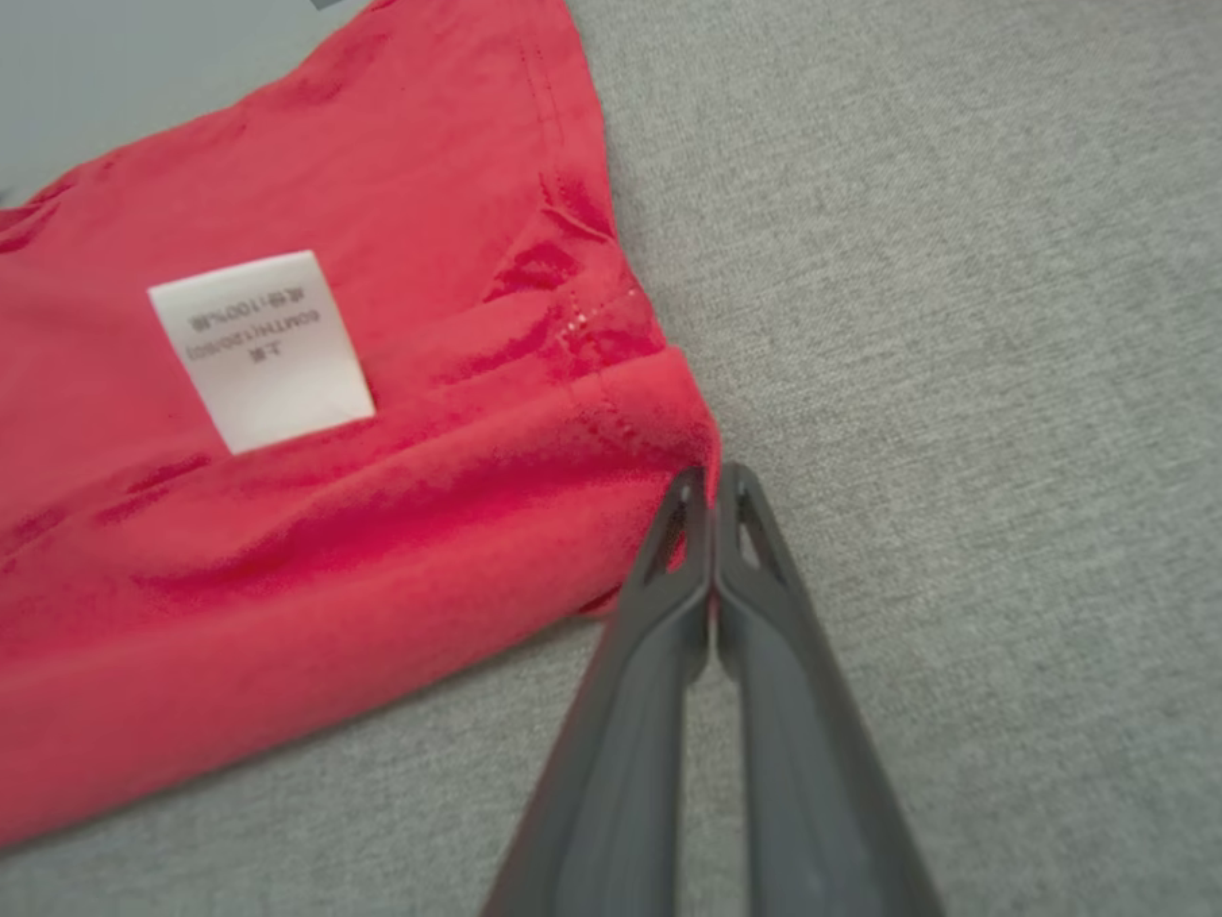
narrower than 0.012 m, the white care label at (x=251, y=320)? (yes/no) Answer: No.
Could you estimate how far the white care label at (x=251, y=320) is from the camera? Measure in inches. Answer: 4.7
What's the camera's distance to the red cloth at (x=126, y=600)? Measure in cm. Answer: 13.1
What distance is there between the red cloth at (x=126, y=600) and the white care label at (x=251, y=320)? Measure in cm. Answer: 6.5
